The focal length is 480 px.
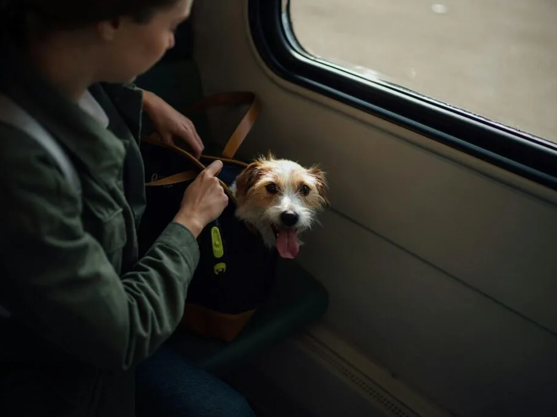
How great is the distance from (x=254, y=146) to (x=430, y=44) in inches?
23.1

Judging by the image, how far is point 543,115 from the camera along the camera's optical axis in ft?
3.45

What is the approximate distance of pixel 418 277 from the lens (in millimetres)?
1237

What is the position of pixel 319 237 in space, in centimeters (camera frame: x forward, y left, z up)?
(143, -12, -9)

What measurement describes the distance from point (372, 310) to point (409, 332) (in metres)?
0.12

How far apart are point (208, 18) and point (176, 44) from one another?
125 mm

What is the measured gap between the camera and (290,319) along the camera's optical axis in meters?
1.24

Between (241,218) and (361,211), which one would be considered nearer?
(241,218)

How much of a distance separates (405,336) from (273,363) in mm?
457

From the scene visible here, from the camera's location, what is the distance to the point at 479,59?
3.90 feet

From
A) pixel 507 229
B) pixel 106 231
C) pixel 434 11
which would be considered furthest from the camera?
pixel 434 11

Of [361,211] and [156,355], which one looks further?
[361,211]

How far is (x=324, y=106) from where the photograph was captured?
4.07 ft

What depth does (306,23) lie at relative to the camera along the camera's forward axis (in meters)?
1.40

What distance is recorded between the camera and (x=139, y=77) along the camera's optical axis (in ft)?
4.34

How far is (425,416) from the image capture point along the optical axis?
1.31 meters

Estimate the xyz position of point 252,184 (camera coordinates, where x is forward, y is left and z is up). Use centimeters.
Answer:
(107, 6, 5)

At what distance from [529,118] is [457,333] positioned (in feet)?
1.82

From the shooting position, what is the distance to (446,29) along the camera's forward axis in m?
1.24

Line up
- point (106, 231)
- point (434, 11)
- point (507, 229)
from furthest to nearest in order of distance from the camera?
1. point (434, 11)
2. point (507, 229)
3. point (106, 231)

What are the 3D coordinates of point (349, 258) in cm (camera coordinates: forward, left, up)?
(138, -20, -14)

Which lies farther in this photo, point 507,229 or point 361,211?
point 361,211

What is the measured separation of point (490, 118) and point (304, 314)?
0.68 m
